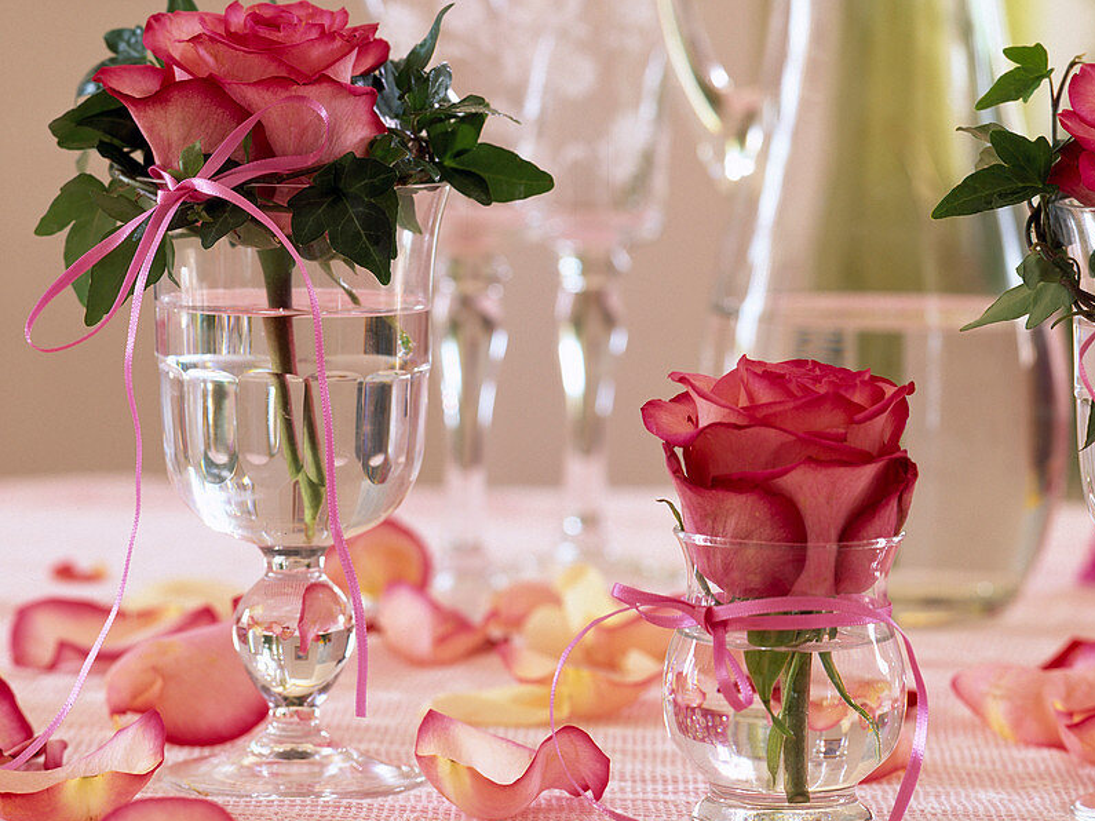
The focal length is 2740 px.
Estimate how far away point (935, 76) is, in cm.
88.2
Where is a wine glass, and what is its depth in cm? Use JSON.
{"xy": [470, 230], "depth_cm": 89.9}
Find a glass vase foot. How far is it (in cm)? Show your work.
Position in the image: (292, 767)
Endpoints: (168, 767), (423, 777)
Apparent span = √((423 − 168)² + (777 − 767)²) = 255 px
Actual span ≈ 6.3 cm
Depth = focal length × actual span ÷ apparent span = 2740 × 6.3 ÷ 255 = 67.7 cm
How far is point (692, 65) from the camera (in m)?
0.893
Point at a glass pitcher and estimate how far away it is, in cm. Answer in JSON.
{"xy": [882, 165], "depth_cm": 87.8}
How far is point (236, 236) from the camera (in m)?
0.648
